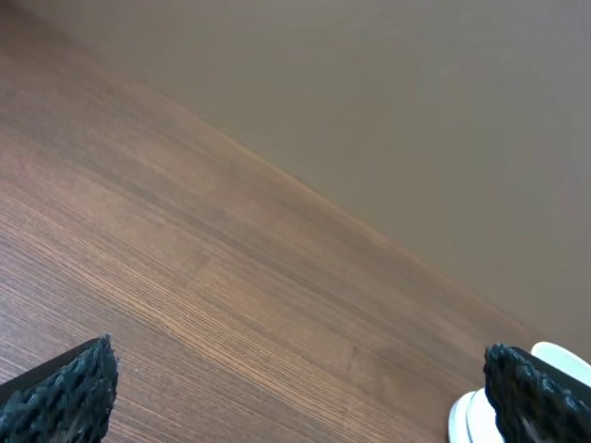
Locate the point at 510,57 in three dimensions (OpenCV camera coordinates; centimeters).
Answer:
(27.3, -20.9, 49.4)

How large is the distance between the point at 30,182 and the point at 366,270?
0.37m

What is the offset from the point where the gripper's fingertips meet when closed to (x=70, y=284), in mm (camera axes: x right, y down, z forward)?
(-156, 9, 182)

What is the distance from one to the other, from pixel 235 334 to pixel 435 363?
9.54 inches

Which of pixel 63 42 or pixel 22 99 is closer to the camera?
pixel 22 99

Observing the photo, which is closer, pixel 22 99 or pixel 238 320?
pixel 238 320

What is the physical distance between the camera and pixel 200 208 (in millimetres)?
428

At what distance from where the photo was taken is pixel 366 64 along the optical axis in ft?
1.75

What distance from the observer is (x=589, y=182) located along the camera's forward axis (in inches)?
21.20

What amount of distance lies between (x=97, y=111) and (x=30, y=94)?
6.6 cm

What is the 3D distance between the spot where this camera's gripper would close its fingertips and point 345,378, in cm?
27.4

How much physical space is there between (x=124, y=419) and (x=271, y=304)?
164 mm

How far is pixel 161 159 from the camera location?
46.4cm

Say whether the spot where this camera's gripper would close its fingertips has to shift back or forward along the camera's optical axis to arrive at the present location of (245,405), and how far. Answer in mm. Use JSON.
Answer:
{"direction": "forward", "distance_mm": 180}

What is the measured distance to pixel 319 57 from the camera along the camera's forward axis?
0.54 metres

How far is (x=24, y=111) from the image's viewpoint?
0.40 m

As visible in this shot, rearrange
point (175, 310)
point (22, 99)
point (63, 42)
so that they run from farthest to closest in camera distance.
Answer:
point (63, 42) → point (22, 99) → point (175, 310)

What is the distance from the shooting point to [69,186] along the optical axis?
1.148 ft

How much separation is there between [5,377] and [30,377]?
0.18m

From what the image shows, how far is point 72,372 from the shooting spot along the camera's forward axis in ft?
0.26

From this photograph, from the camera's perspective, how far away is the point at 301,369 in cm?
32.7

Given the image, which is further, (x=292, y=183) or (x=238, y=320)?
(x=292, y=183)

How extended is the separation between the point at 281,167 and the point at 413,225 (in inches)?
8.83

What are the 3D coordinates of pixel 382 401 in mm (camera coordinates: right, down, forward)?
(76, 158, 346)

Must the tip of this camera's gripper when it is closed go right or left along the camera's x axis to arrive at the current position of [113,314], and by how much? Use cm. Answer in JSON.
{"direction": "left", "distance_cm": 12.7}

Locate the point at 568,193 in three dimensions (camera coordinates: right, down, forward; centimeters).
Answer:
(38.9, -4.0, 55.1)

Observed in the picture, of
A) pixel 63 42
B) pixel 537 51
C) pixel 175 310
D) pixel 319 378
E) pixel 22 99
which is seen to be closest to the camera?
pixel 175 310
